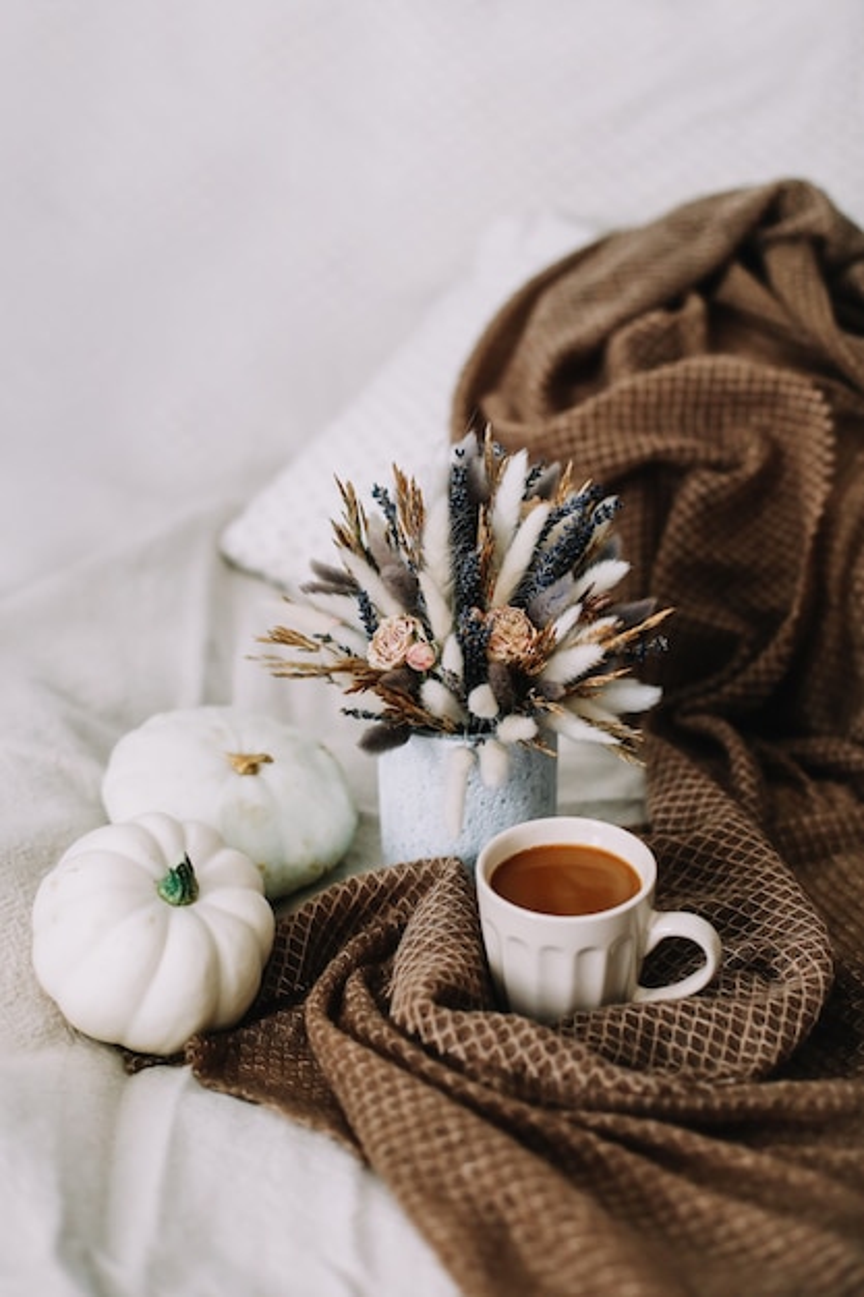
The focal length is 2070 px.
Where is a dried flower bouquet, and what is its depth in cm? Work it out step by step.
Pixel: (477, 610)
Endpoints: (286, 601), (655, 630)
Size in the image = sqrt((655 - 286)^2 + (630 - 601)^2) = 370 px
Physical size ≈ 18.2 cm
Distance = focal length * physical size / size in the image = 2070 * 18.2 / 370 = 101.8 cm
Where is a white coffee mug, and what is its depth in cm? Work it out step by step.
Pixel: (581, 941)
Endpoints: (477, 898), (717, 968)
Size in the image = sqrt((717 - 477)^2 + (968 - 898)^2) = 250 px
Physical size ≈ 11.9 cm
Distance = focal length * physical size / size in the image = 2070 * 11.9 / 250 = 98.5 cm
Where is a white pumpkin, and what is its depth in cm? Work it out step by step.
Pixel: (239, 788)
Endpoints: (119, 742), (353, 833)
Size in the image = sqrt((353 - 119)^2 + (833 - 742)^2) = 251 px
Physical size ≈ 13.8 cm
Distance = focal length * physical size / size in the image = 2070 * 13.8 / 251 = 113.8 cm
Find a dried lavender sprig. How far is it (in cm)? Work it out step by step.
Pixel: (463, 541)
Endpoints: (458, 460), (467, 610)
Size in the image = sqrt((467 - 458)^2 + (610 - 460)^2) = 150 px
Physical size ≈ 7.3 cm
Distance = focal length * physical size / size in the image = 2070 * 7.3 / 150 = 100.7 cm
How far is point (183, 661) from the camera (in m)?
1.384
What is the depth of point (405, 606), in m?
1.025
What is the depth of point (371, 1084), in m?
0.944
